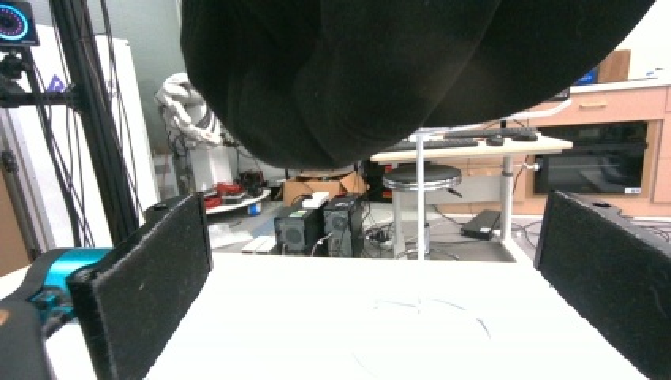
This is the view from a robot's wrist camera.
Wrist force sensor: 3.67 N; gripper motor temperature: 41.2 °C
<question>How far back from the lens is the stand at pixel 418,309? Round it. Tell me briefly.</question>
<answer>The camera sees the stand at pixel 418,309 at a depth of 36 cm.</answer>
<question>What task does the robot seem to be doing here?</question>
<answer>Unclear; possibly handling dark fabric</answer>
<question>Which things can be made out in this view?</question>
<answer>Gripper jaws, white table, stool, desk, computer towers, cabinets, dark fabric</answer>
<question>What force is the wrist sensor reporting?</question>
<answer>The wrist force sensor reads 3.67 N.</answer>
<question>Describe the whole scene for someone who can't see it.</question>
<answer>Two black gripper pads frame a bright white tabletop, with a large piece of dark material hanging across the top of the view. Behind it is a cluttered lab-like room with a round stool, a desk, computer towers and many cables on the floor. Light wood-toned cabinets line the back right, and a white robot arm stands at the back left.</answer>
